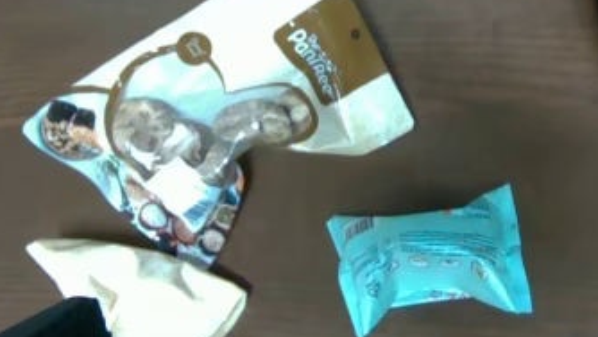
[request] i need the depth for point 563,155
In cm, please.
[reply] Somewhere near 38.6 centimetres.
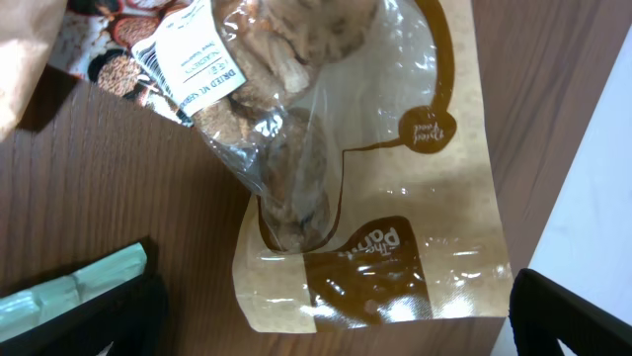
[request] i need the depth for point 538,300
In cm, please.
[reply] Somewhere near 8.1 centimetres.
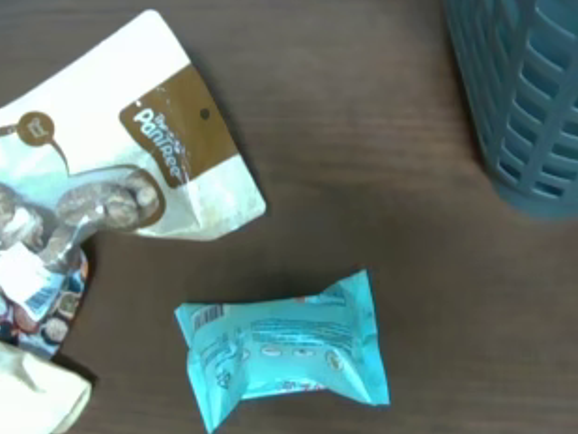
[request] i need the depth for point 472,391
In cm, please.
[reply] Somewhere near 37.1 centimetres.
